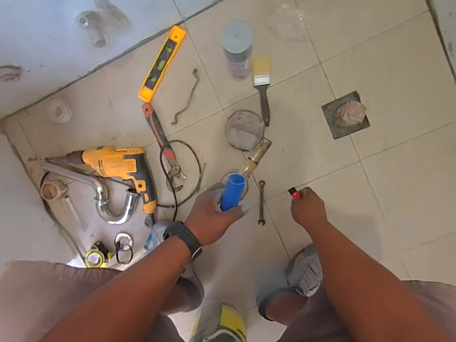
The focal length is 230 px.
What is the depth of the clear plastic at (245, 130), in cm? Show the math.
Edge pixels: (244, 109), (244, 151)
Physical size across the view ≈ 11.9 cm
Size in pixels = 151 − 109 = 42 px
Distance = focal length × physical size ÷ size in pixels = 230 × 11.9 ÷ 42 = 65.2 cm
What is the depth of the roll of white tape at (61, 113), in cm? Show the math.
Edge pixels: (59, 99), (59, 124)
Physical size across the view ≈ 7.7 cm
Size in pixels = 124 − 99 = 25 px
Distance = focal length × physical size ÷ size in pixels = 230 × 7.7 ÷ 25 = 70.8 cm
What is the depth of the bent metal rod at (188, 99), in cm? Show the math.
Edge pixels: (197, 68), (173, 125)
Physical size across the view ≈ 17.9 cm
Size in pixels = √((197 − 173)² + (125 − 68)²) = 62 px
Distance = focal length × physical size ÷ size in pixels = 230 × 17.9 ÷ 62 = 66.4 cm
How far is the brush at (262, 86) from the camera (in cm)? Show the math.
Edge pixels: (266, 56), (266, 126)
Physical size across the view ≈ 19.9 cm
Size in pixels = 126 − 56 = 70 px
Distance = focal length × physical size ÷ size in pixels = 230 × 19.9 ÷ 70 = 65.4 cm
